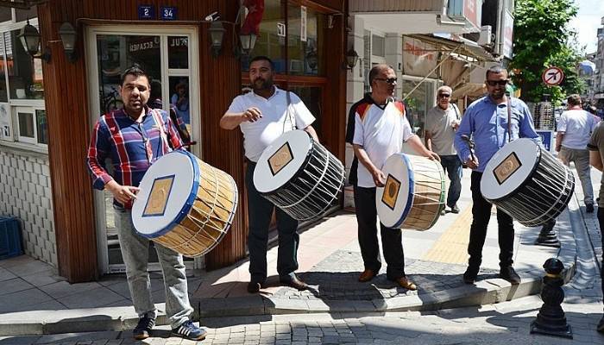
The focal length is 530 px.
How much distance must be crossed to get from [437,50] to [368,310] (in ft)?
30.8

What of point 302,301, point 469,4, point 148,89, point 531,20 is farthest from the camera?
point 531,20

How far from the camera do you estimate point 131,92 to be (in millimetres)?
3699

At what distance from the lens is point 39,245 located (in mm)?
5762

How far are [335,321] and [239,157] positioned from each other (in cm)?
190

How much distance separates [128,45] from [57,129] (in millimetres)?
1006

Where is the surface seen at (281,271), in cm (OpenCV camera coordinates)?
(-18, 90, 483)

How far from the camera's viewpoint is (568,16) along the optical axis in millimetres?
20156

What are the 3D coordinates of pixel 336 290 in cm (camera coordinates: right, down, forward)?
(31, 106, 478)

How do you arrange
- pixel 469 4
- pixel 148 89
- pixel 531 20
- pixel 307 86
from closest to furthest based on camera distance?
pixel 148 89 → pixel 307 86 → pixel 469 4 → pixel 531 20

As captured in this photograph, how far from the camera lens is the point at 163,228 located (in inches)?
127

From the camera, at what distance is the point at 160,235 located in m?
3.25

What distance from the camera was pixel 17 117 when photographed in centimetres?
590

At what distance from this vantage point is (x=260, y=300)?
4.53 m

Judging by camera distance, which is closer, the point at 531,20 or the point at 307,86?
the point at 307,86

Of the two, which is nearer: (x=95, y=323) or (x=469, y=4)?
(x=95, y=323)

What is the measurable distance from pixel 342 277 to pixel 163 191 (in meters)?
2.29

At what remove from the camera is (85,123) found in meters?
4.83

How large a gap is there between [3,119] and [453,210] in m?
6.24

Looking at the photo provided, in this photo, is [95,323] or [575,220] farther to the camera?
[575,220]

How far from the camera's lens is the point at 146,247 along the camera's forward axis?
154 inches

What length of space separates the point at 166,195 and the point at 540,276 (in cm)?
379

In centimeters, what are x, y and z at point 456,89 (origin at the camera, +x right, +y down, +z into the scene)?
(485, -261, 1662)
